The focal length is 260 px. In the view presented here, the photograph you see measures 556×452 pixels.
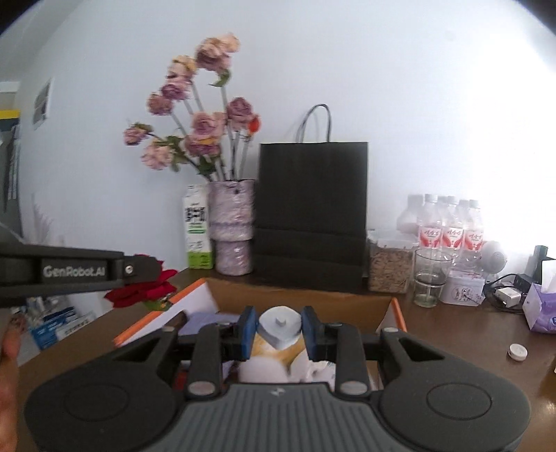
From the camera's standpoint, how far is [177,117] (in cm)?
71.7

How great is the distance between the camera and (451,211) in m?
0.523

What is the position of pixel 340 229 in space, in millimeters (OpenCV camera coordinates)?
(134, -45, 546)

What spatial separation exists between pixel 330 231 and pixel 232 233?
238 mm

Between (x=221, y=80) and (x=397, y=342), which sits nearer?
(x=397, y=342)

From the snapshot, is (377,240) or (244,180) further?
(244,180)

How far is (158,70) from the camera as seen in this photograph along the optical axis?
2.253 ft

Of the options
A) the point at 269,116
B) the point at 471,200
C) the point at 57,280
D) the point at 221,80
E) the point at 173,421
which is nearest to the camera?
the point at 173,421

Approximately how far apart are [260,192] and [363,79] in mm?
402

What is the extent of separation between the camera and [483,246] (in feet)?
1.644

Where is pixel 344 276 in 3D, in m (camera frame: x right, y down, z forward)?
(0.149, 0.058, 0.567)

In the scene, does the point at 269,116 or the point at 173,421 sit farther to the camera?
the point at 269,116

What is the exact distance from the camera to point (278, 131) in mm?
639

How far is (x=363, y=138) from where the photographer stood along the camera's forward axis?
57.6 cm

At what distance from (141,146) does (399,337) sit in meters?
0.998

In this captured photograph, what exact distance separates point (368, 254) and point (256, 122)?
1.204ft

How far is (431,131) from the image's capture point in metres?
0.511

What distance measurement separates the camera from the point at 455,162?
509 millimetres

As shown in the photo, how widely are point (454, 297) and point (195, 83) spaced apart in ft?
3.060

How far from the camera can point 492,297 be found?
45.8cm

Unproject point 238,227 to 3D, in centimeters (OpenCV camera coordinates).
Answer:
(-9.9, -5.8, 62.8)

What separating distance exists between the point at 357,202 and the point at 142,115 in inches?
32.00

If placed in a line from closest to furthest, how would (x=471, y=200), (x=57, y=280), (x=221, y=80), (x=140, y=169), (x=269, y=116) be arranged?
(x=57, y=280), (x=221, y=80), (x=471, y=200), (x=269, y=116), (x=140, y=169)
